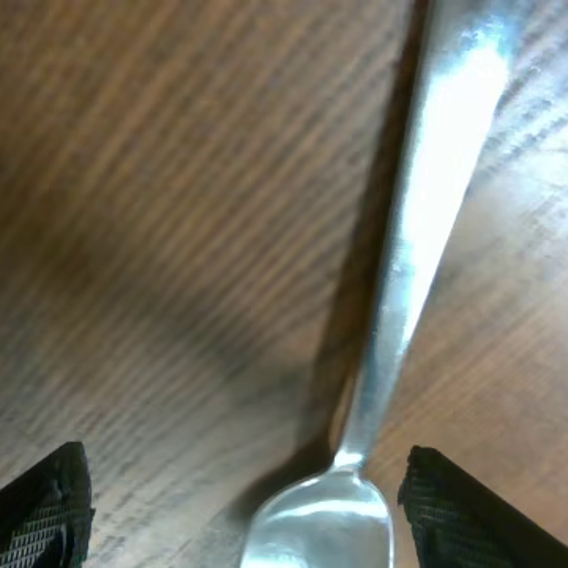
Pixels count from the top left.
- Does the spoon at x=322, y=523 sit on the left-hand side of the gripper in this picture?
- no
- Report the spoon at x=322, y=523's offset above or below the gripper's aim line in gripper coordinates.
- Down by 2.9 cm.
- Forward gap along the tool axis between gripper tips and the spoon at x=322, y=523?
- Roughly 1.3 cm.
